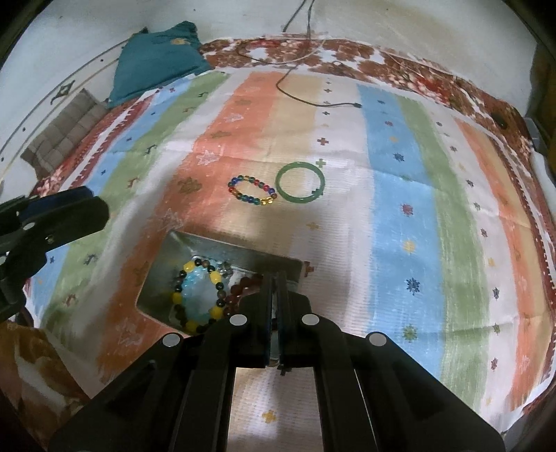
(1) Looking at this photo, is the surface at (452, 237) or the surface at (109, 297) farther from where the picture was taken?
Solution: the surface at (452, 237)
(2) Which one's nearer, the surface at (387, 189) or the surface at (454, 298)?
Solution: the surface at (454, 298)
(3) Give me the range from the camera to the surface at (282, 290). Answer in millimetres.
Solution: 99 mm
(4) Next, the distance between the surface at (225, 91) and the surface at (315, 200). Answer in millimetres.
Solution: 412 mm
